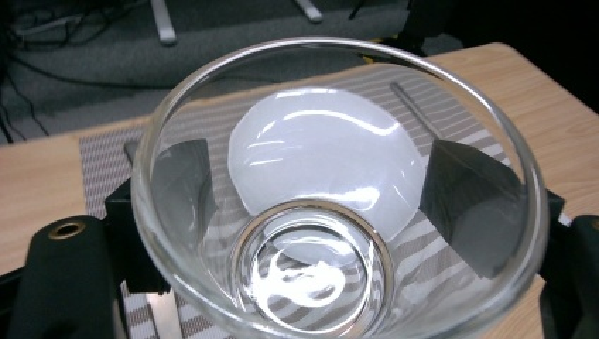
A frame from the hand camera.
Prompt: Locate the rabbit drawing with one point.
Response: This photo doesn't show any rabbit drawing.

Prompt: I'd like the distance from the camera to the spot at column 19, row 126. Tell me briefly.
Response: 1.13 m, roughly.

Prompt: I wonder if the spot at column 143, row 254 is further away from the camera than the plate at column 318, row 141.
Response: no

Prompt: Estimate the distance between the camera and the spot at column 149, row 72. Tell me briefly.
Response: 1.35 m, roughly.

